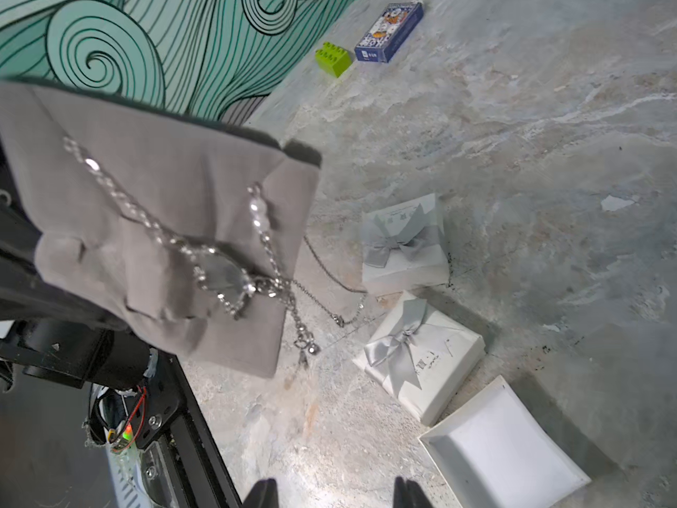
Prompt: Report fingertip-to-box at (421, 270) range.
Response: 24.4 centimetres

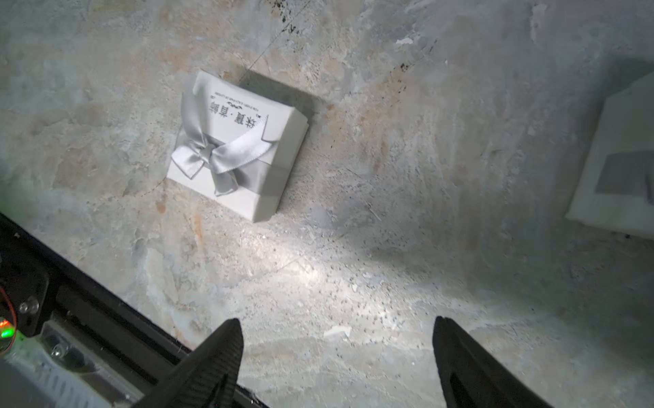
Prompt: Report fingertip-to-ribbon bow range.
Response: 13.7 centimetres

